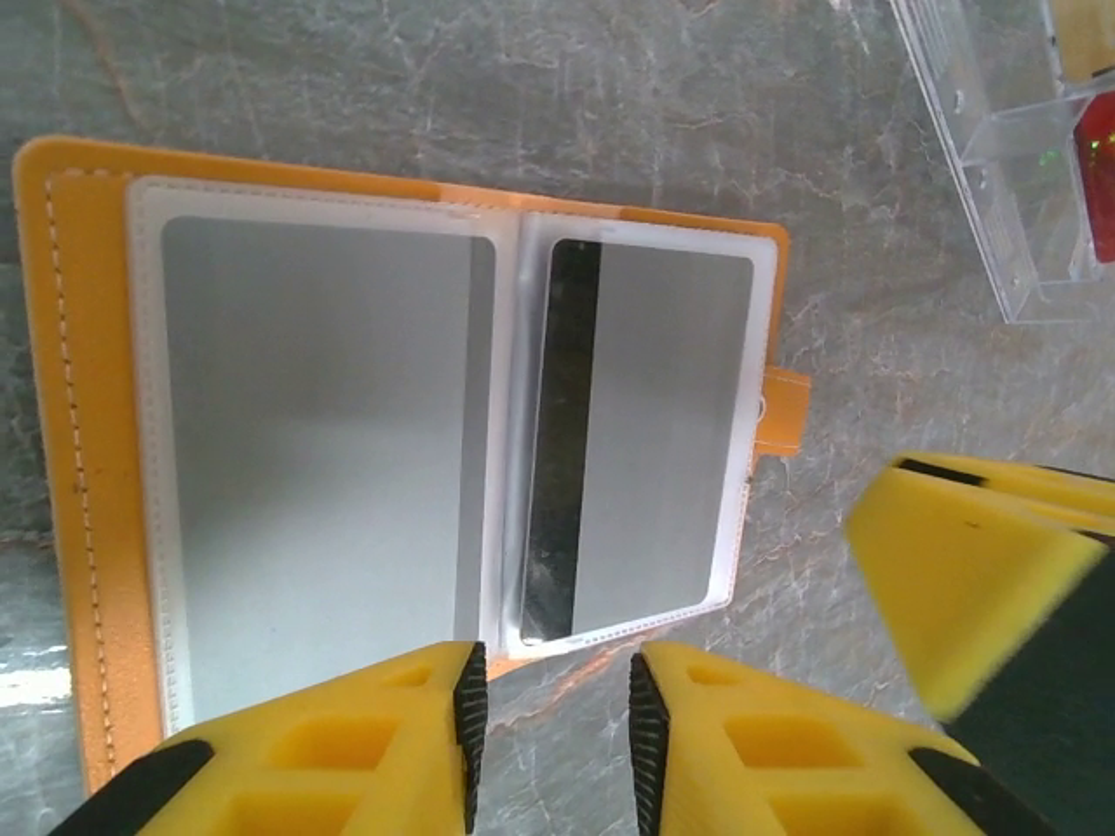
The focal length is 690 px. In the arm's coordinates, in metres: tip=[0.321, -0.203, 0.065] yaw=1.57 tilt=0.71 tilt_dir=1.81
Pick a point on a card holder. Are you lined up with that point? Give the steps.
Card holder: at (300, 364)
Going straight down, the gripper lands at: (410, 559)
Offset right in the image ~ -0.016 m
Offset up in the image ~ 0.038 m
Image right, in the arm's axes = (cos(yaw), sin(yaw)) = (cos(1.57), sin(1.57)) = (0.001, 1.000)
Image up, in the arm's axes = (-sin(yaw), cos(yaw)) = (-1.000, 0.001)
Move = offset right * image right + offset up * image up = -0.016 * (0.001, 1.000) + 0.038 * (-1.000, 0.001) = (-0.038, -0.016) m
Target = tip + move = (0.321, -0.203) + (-0.038, -0.016) = (0.283, -0.219) m
Distance to move = sqrt((-0.038)**2 + (-0.016)**2) = 0.041 m
Lined up (within 0.02 m)? 0.041 >= 0.02, so no
